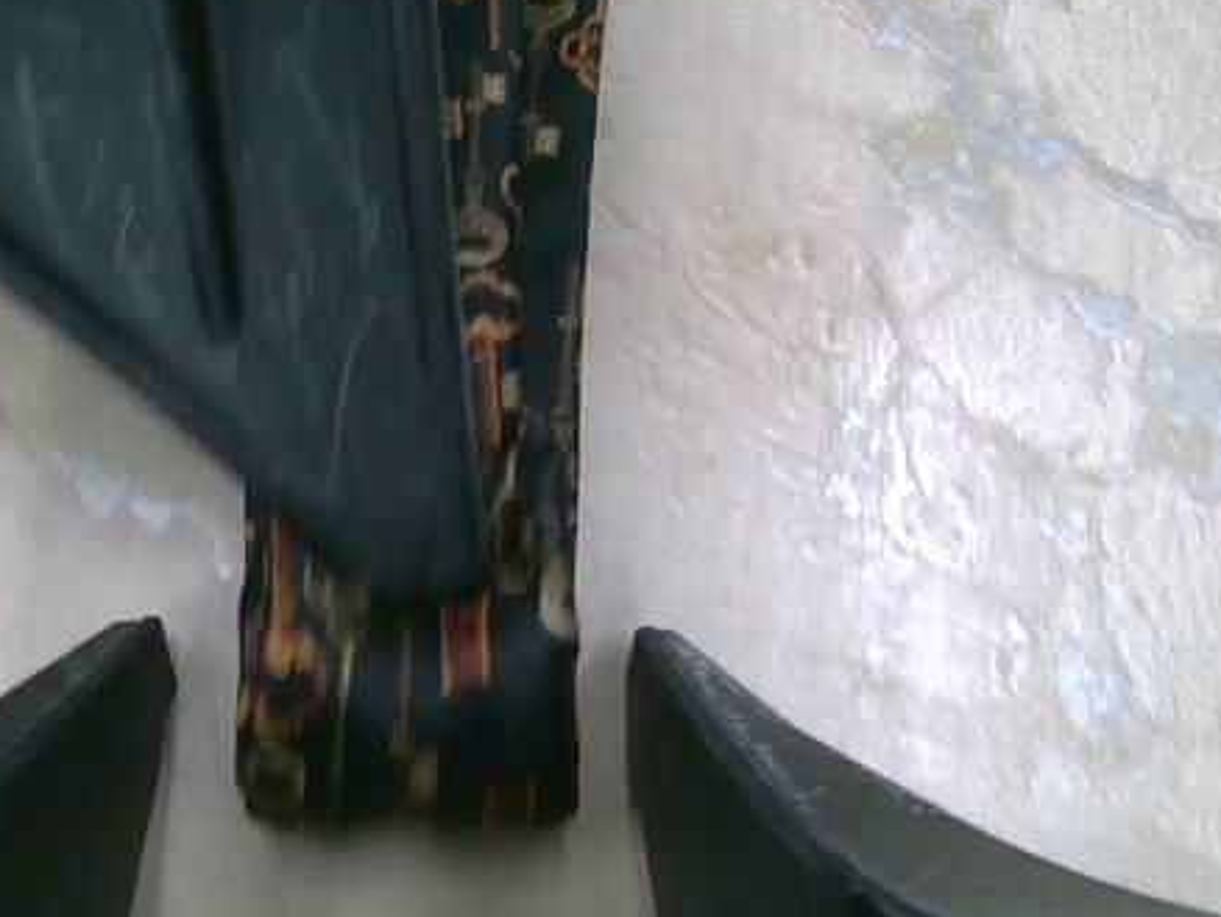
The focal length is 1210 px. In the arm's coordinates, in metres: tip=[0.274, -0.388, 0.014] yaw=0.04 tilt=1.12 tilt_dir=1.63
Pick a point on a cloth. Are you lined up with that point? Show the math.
Cloth: at (408, 689)
Where the gripper would land, going straight down: (393, 654)
Offset right in the image ~ 0.003 m
Offset up in the image ~ -0.005 m
Image right, in the arm's axes = (cos(yaw), sin(yaw)) = (cos(0.04), sin(0.04)) = (0.999, 0.040)
Image up, in the arm's axes = (-sin(yaw), cos(yaw)) = (-0.040, 0.999)
Move = offset right * image right + offset up * image up = 0.003 * (0.999, 0.040) + (-0.005) * (-0.040, 0.999) = (0.003, -0.005) m
Goal = tip + move = (0.274, -0.388) + (0.003, -0.005) = (0.277, -0.393) m
Length of the move = sqrt(0.003**2 + (-0.005)**2) = 0.006 m
Lined up (within 0.02 m)? 0.006 < 0.02, so yes
